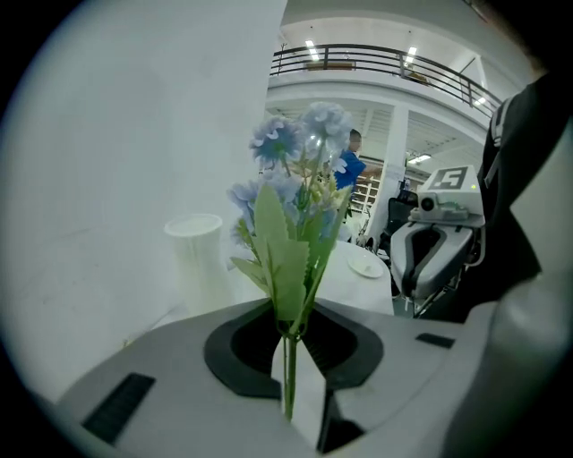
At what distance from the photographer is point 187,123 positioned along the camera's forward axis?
7.49 inches

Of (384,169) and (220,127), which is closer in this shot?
(220,127)

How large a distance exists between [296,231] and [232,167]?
34.1 cm

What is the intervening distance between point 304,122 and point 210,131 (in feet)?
0.910

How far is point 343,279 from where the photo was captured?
43.0cm

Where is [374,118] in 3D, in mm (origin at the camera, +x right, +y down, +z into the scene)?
(1743, -2215, 1919)

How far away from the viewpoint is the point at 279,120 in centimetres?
9.3

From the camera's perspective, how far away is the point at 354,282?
16.49 inches

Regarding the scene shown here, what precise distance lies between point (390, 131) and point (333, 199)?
98.71 inches

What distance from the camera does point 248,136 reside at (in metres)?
0.353

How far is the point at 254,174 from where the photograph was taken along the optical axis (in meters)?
0.438

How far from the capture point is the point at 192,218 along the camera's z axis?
180 millimetres

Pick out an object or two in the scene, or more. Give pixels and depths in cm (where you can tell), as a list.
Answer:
- vase (198, 258): 15.0 cm
- blooms (278, 140): 9.8 cm
- stem (291, 365)

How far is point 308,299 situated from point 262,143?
0.125 meters

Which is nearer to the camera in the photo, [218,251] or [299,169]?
[299,169]

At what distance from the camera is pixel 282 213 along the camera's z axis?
87 mm

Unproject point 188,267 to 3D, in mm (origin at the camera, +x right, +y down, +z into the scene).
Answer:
(-131, 50, 154)

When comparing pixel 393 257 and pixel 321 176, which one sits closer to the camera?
pixel 321 176
